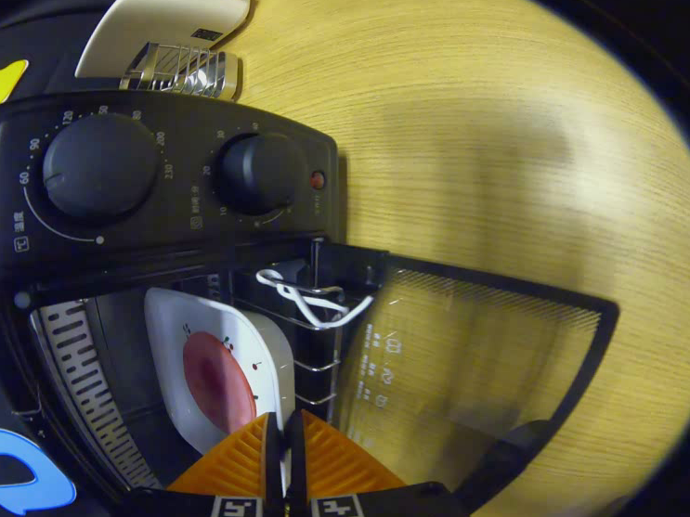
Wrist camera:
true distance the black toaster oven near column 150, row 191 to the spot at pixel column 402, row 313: 14cm
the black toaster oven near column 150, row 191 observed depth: 8cm
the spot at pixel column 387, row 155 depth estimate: 16cm
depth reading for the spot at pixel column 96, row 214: 6cm
